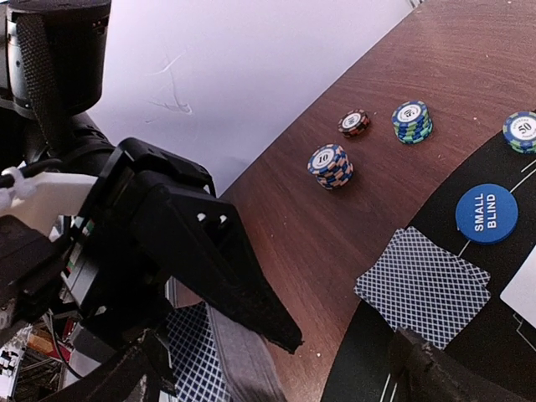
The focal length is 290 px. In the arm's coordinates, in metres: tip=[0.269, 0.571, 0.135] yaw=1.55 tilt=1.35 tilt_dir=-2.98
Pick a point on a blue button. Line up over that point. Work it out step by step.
Blue button: pixel (487, 209)
Going straight down, the gripper lands at: (276, 351)
Error right in the picture ≈ 0.109 m
Error up in the picture ≈ 0.083 m
Picture right, in the arm's axes = (cos(yaw), sin(yaw)) = (cos(1.55), sin(1.55)) = (0.021, 1.000)
Picture up, in the arm's axes = (-sin(yaw), cos(yaw)) = (-1.000, 0.021)
Move = error right · picture right + error up · picture up = 0.109 · (0.021, 1.000) + 0.083 · (-1.000, 0.021) = (-0.081, 0.111) m
Goal = tip + move = (0.269, 0.571) + (-0.081, 0.111) = (0.188, 0.682) m
Length of the move = √((-0.081)² + 0.111²) = 0.137 m
Lined up to begin with (within 0.02 m)? 0.137 ≥ 0.02, so no
